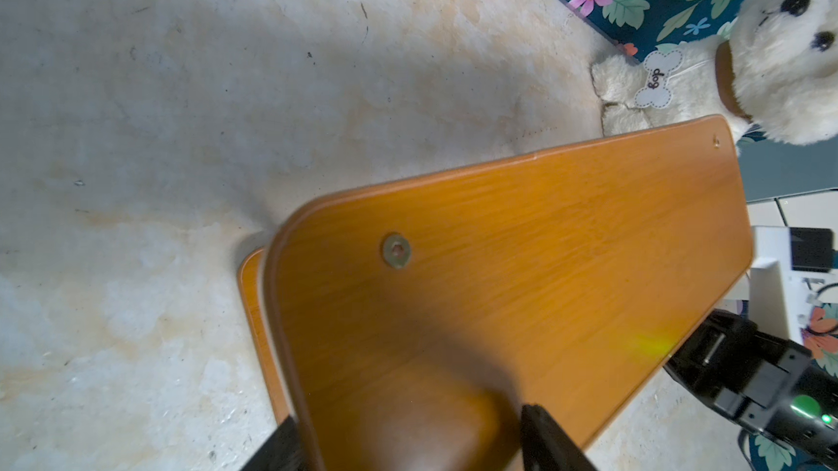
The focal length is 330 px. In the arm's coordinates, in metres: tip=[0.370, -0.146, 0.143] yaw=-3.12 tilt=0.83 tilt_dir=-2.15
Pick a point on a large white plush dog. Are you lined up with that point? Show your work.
Large white plush dog: at (802, 73)
Spot straight below the gripper: (423, 422)
Error right in the image ≈ 0.347 m
Error up in the image ≈ 0.208 m
Image right, in the arm's axes = (cos(yaw), sin(yaw)) = (cos(-3.12), sin(-3.12)) = (-1.000, -0.022)
Image up, in the arm's axes = (-sin(yaw), cos(yaw)) = (0.022, -1.000)
Move = error right × image right + error up × image up = 0.347 × (-1.000, -0.022) + 0.208 × (0.022, -1.000) = (-0.342, -0.216) m
Goal = tip + move = (0.370, -0.146) + (-0.342, -0.216) = (0.028, -0.362) m
Distance to move = √((-0.342)² + (-0.216)²) = 0.404 m
Lined up (within 0.02 m)? 0.404 ≥ 0.02, so no
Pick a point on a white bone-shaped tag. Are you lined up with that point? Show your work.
White bone-shaped tag: at (653, 95)
Spot straight below the gripper: (423, 422)
Error right in the image ≈ 0.338 m
Error up in the image ≈ 0.243 m
Image right, in the arm's axes = (cos(yaw), sin(yaw)) = (cos(-3.12), sin(-3.12)) = (-1.000, -0.022)
Image up, in the arm's axes = (-sin(yaw), cos(yaw)) = (0.022, -1.000)
Move = error right × image right + error up × image up = 0.338 × (-1.000, -0.022) + 0.243 × (0.022, -1.000) = (-0.333, -0.250) m
Goal = tip + move = (0.370, -0.146) + (-0.333, -0.250) = (0.037, -0.396) m
Distance to move = √((-0.333)² + (-0.250)²) = 0.416 m
Lined up (within 0.02 m)? 0.416 ≥ 0.02, so no
